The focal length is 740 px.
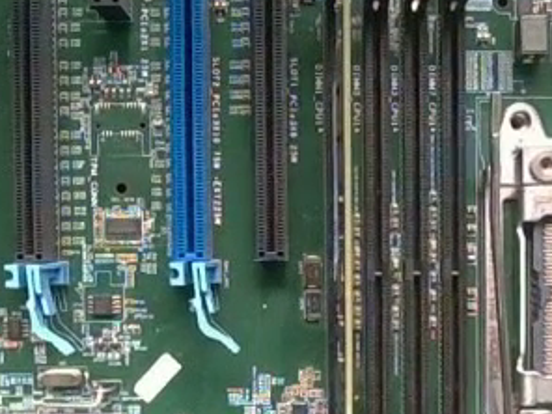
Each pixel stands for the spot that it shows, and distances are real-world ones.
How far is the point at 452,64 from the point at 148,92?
8.1cm

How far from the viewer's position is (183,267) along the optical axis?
7.30 inches

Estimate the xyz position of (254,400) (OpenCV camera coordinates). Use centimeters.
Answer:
(-0.6, 5.2, 19.5)

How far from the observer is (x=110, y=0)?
0.194 meters

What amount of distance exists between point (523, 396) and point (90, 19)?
15.3cm

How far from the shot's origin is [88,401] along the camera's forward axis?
0.196m

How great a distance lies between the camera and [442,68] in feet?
0.645

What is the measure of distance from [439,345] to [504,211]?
0.040 metres

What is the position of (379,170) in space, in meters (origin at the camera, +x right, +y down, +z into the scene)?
(0.028, -0.009, 0.197)

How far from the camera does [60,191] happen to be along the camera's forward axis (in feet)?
0.660

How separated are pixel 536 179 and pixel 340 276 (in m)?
0.058

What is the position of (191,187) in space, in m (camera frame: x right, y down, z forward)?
(-0.022, -0.005, 0.194)

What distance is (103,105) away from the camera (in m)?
0.202

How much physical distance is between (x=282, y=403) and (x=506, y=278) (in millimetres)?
69

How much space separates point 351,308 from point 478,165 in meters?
0.052

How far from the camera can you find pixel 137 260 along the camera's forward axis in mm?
199

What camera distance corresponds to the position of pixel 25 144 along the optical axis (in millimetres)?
197

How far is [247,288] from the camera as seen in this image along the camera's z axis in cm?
19.7
